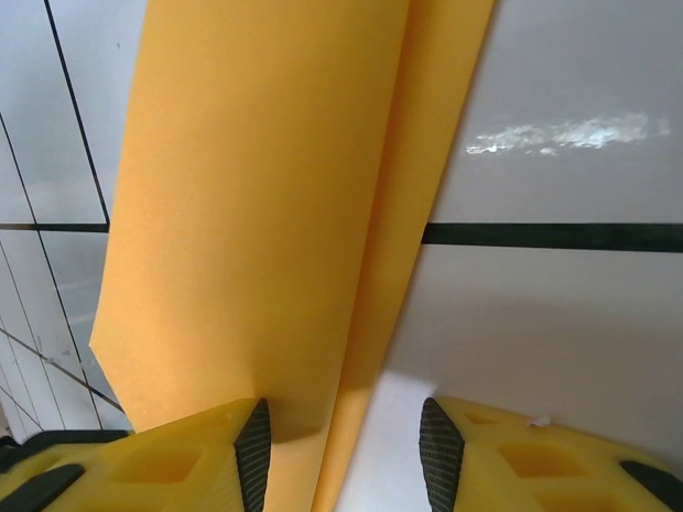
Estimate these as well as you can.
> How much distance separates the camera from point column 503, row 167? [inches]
About 2.7 in
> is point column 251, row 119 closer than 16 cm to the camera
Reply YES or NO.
YES
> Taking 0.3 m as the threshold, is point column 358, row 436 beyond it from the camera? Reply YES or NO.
NO
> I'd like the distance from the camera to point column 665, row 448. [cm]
About 6.5 cm
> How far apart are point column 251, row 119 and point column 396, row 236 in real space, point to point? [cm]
About 3.6 cm
